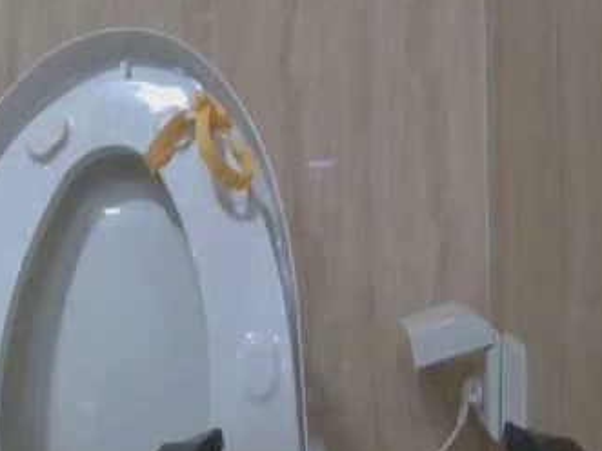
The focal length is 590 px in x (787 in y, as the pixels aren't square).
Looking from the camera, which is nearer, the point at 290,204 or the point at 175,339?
the point at 175,339

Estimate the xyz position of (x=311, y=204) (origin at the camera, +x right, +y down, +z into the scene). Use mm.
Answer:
(18, -25, 922)

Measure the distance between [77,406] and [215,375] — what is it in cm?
17.2

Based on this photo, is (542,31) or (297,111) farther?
(297,111)

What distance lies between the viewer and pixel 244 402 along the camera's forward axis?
547 mm

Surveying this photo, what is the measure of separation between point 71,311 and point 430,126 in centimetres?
55.5

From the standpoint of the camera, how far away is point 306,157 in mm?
920

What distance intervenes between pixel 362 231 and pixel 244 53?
0.892 feet

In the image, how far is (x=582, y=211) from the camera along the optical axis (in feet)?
1.954

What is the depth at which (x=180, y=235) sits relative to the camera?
642 millimetres

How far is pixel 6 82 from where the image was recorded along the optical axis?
0.906 m

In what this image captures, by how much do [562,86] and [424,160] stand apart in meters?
0.296

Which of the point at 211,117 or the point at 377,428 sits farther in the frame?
the point at 377,428

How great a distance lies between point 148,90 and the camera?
2.086 ft

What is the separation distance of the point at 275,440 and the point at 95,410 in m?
0.209

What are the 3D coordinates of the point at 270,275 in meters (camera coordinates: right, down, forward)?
(-0.030, 0.036, 0.575)

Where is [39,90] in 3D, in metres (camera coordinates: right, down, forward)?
(-0.276, -0.107, 0.647)

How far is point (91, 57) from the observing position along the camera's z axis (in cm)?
65.9

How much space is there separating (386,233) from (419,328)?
6.11 inches

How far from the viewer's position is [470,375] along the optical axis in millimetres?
829

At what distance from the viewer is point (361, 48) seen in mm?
911
